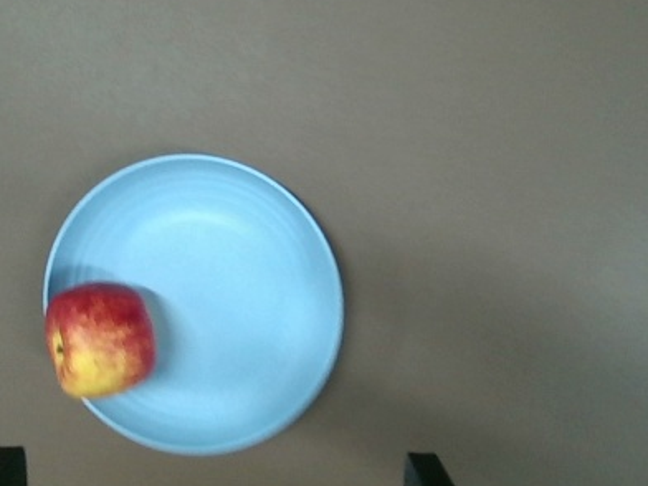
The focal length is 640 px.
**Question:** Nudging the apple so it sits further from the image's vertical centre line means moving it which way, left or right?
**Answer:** Left.

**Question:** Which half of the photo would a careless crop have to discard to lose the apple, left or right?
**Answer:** Left.

